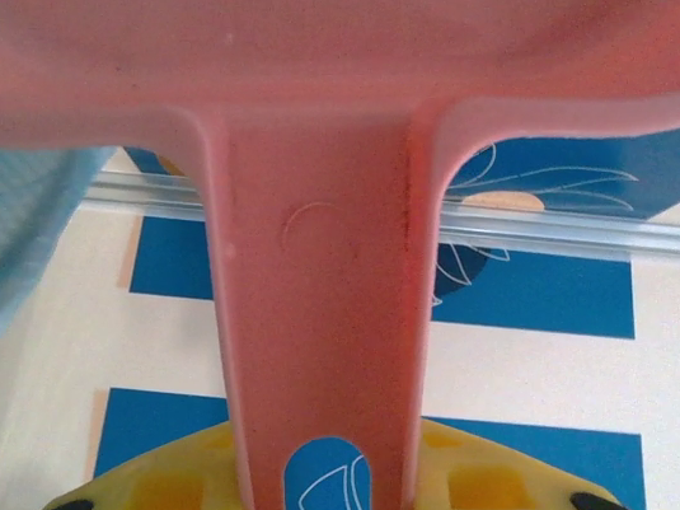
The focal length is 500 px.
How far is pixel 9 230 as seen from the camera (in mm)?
107

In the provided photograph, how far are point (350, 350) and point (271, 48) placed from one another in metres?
0.050

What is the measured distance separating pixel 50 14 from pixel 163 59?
18mm

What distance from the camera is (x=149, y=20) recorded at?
7.9 cm

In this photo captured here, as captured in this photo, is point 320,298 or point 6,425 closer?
point 320,298

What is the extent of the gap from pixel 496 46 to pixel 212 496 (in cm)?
8.0

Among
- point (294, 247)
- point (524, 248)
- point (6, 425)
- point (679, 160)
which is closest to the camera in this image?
point (294, 247)

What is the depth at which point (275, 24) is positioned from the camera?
0.264 feet

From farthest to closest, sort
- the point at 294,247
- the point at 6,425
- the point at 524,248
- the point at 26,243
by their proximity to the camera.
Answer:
the point at 524,248 > the point at 6,425 > the point at 26,243 > the point at 294,247

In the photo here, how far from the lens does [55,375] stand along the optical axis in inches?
21.79

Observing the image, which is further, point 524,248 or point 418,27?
point 524,248

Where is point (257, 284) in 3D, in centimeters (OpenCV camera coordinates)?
(-1.0, 0.4, 6.1)

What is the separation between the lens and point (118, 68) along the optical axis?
3.12 inches

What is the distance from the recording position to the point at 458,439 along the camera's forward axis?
0.260 ft

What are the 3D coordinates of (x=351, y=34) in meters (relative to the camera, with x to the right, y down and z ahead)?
(0.002, -0.036, 0.081)

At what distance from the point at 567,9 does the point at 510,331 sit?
0.574 metres

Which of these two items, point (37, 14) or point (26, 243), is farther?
point (26, 243)

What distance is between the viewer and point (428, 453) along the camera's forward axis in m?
0.077

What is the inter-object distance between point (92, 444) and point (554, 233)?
599mm

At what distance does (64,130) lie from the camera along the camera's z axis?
53mm

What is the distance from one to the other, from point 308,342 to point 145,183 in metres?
0.587

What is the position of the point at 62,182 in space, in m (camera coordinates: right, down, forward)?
(-0.067, -0.018, 0.118)

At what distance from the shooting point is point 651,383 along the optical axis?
0.608 metres
